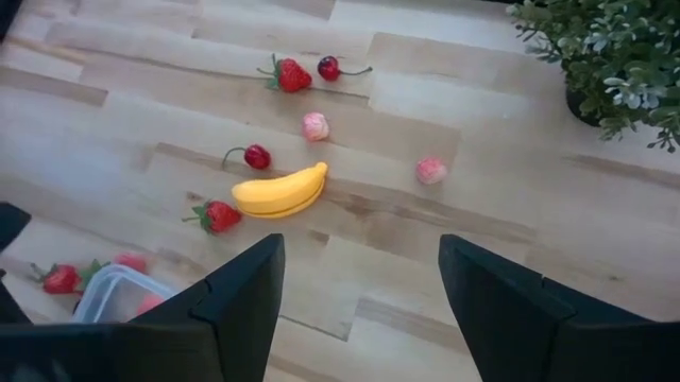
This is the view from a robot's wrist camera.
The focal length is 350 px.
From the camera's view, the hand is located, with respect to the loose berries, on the right.
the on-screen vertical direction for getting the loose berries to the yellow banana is down
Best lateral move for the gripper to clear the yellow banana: right.
